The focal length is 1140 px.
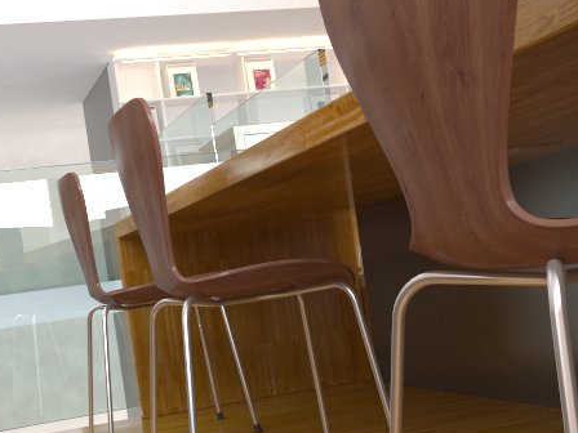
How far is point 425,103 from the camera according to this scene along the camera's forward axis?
3.04 feet

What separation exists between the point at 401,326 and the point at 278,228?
2598 mm

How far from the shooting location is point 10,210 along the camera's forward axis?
11.4 feet

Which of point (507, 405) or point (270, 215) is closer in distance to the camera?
point (507, 405)

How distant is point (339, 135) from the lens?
1.56 meters

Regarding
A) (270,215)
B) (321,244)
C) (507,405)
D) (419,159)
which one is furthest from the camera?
(321,244)

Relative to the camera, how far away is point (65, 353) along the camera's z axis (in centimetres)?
348

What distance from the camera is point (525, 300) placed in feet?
8.54

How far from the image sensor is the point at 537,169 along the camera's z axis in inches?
98.1

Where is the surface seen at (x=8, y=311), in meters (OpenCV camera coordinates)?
(-0.83, 0.28, 3.44)

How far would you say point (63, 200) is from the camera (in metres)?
2.90

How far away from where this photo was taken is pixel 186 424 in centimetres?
319

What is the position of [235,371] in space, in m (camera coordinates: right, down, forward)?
(-0.17, 0.49, 3.59)

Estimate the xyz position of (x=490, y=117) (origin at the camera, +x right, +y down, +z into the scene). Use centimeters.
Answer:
(15, -7, 85)

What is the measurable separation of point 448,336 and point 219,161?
1.07 metres

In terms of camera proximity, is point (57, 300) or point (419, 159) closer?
point (419, 159)

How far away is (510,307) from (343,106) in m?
1.29

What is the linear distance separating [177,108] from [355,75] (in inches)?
466

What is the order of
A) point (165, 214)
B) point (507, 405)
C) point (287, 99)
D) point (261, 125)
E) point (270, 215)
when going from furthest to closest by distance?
point (261, 125) > point (287, 99) > point (270, 215) > point (507, 405) > point (165, 214)

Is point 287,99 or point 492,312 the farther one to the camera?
point 287,99

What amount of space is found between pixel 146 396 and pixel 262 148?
1.76 m

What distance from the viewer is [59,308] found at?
3493mm

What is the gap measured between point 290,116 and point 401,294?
3.21 meters
